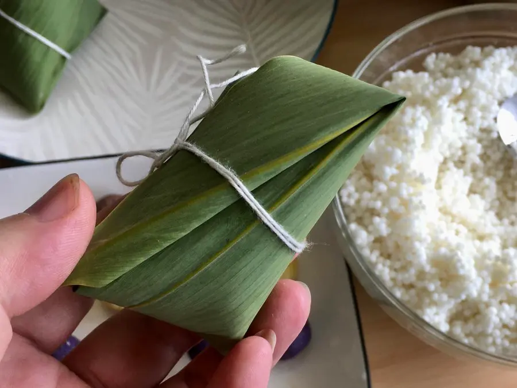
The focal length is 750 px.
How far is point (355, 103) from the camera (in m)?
0.217
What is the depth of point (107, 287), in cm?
22.4
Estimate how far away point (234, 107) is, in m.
0.230
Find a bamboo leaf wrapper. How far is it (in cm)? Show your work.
Pixel: (207, 217)
Opposite edges: (127, 307), (354, 79)
Size in pixels = sqrt((354 - 127)**2 + (307 - 79)**2) = 322 px
Physical size ~ 9.5 cm
Distance from the camera = focal length * physical size / size in pixels = 750 * 9.5 / 322 = 22.1 cm
